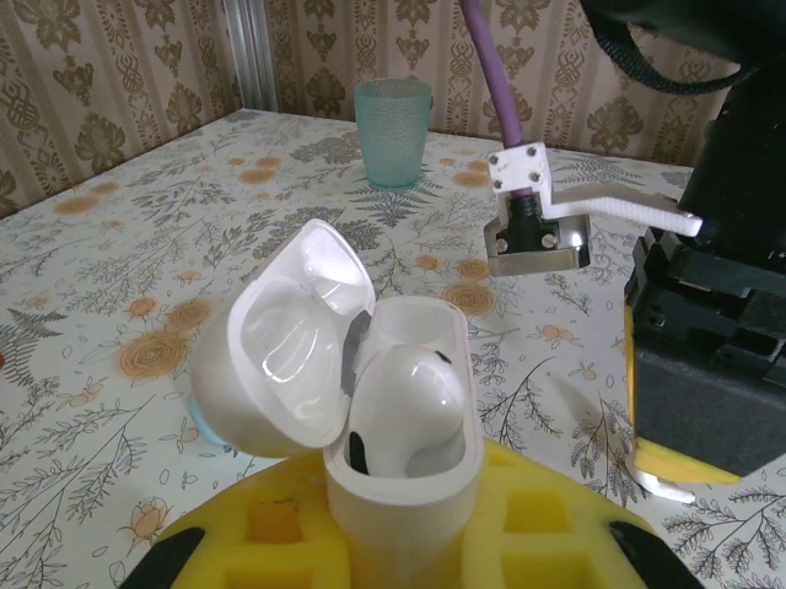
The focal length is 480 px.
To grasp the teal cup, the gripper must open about 6.7 centimetres.
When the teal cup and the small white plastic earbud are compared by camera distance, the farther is the teal cup.
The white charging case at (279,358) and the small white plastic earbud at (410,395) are 2.0 centimetres apart.
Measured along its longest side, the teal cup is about 11.1 centimetres.
